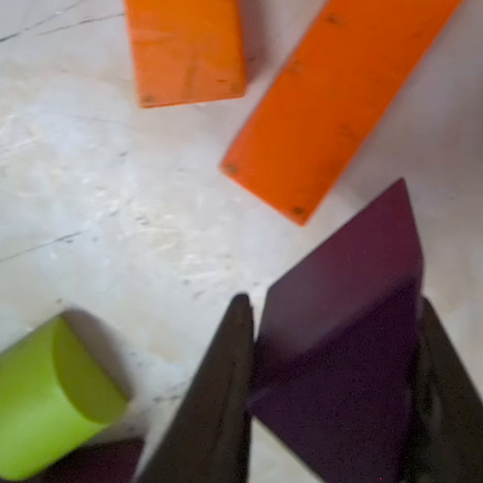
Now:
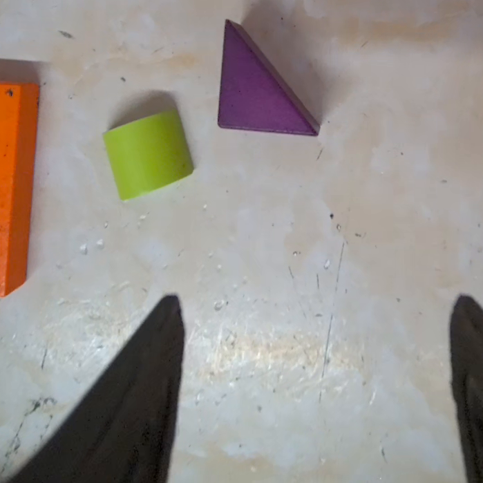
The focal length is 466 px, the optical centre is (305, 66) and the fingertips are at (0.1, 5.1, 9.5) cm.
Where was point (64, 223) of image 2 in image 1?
[399, 159]
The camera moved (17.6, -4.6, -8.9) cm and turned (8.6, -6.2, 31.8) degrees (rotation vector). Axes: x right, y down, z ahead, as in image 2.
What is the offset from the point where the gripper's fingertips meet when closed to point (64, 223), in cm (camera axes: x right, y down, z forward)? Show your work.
Match in image 1: (399, 159)
Lens distortion: small
Corrected for the turn = (399, 159) rotated by (-8.6, 6.2, -31.8) degrees = (512, 152)
Parallax in x = 512 − 64 = 448 px
Pixels from centre = 512 − 305 = 207 px
Depth = (focal length × move right − pixels from centre × move ahead) ÷ parallax = (466 × 17.6 − 207 × (-8.9)) ÷ 448 = (8201.6 − (-1842.3)) ÷ 448 = 10043.9 ÷ 448 = 22.4 cm
Right of the camera ≈ -11.6 cm
Down from the camera ≈ 7.0 cm
Offset = (right, down, depth) − fingertips = (-11.6, 7.0, 22.4) − (0.1, 5.1, 9.5) = (-11.7, 1.9, 12.9) cm
Between the fingers? no
